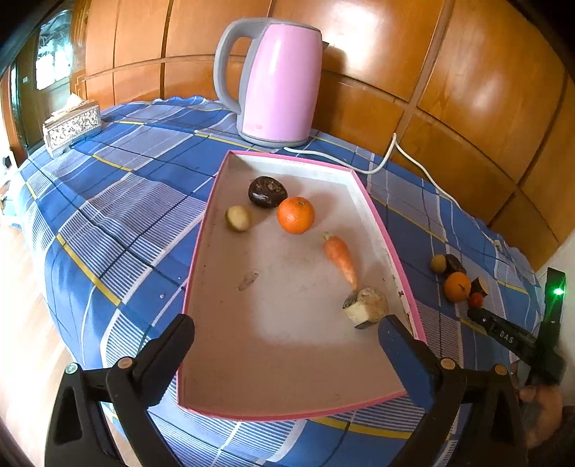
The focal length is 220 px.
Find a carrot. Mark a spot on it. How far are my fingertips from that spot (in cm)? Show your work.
Where the fingertips would meet: pixel (285, 308), depth ≈ 13.1 cm
Carrot: pixel (340, 259), depth ≈ 20.6 cm
Forward = object depth − fingertip depth = 20.6 − 13.1 = 7.5 cm
Right of the fingertips ≈ 5.3 cm
Down from the fingertips ≈ -2.6 cm
Total distance = √(forward² + right² + down²) = √(7.5² + 5.3² + (-2.6)²) = 9.5 cm
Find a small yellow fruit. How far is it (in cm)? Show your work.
Location: (238, 218)
Edges: (225, 218), (251, 218)
Apparent span = 251 − 225 = 26 px
Actual span ≈ 2.5 cm
Depth = focal length × actual span / apparent span = 220 × 2.5 / 26 = 21.2 cm
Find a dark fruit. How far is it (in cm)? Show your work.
Location: (267, 190)
Edges: (253, 204), (278, 181)
Apparent span = √((278 − 253)² + (204 − 181)²) = 34 px
Actual span ≈ 3.9 cm
Depth = focal length × actual span / apparent span = 220 × 3.9 / 34 = 25.2 cm
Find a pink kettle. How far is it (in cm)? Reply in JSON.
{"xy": [277, 83], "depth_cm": 27.5}
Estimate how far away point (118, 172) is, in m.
0.258
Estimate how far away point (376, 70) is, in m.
0.332
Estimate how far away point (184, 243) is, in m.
0.197
